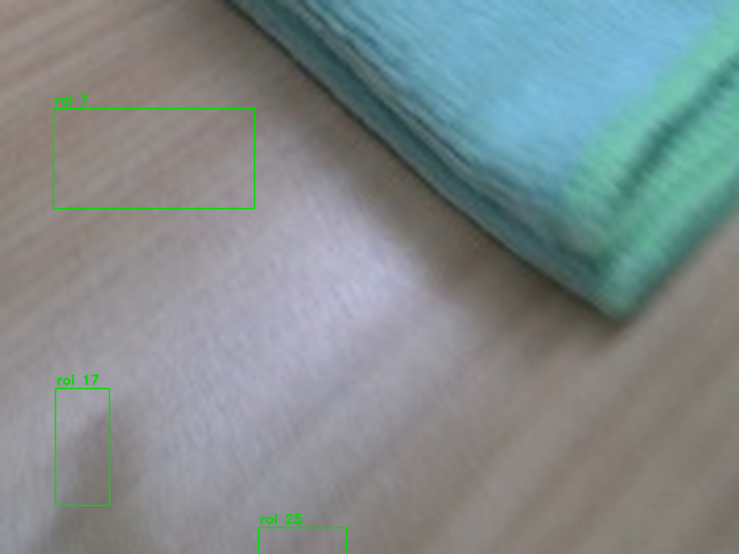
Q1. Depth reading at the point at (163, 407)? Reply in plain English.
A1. I'd say 13.2 centimeters.

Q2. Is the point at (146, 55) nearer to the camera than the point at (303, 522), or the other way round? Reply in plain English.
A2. I'd say the point at (303, 522).

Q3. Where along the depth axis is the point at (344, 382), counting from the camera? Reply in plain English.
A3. Roughly 13.6 centimeters from the viewpoint.

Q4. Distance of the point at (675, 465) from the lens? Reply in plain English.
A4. 13.5 centimeters or so.

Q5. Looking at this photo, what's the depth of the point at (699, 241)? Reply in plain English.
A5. It's 14.9 centimeters away.

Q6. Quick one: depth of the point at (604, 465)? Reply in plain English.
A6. The point at (604, 465) sits about 13.4 centimeters away.

